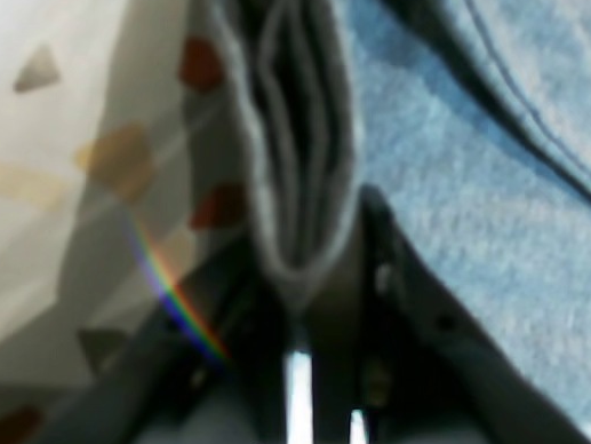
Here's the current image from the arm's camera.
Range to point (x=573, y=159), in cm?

~15.7 centimetres.

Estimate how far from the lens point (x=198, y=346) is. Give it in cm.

~8.3 centimetres.

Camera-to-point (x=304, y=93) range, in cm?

~10.7 centimetres.

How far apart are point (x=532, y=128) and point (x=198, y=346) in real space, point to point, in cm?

~10.4 centimetres.

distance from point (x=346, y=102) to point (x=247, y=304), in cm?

~3.9 centimetres.

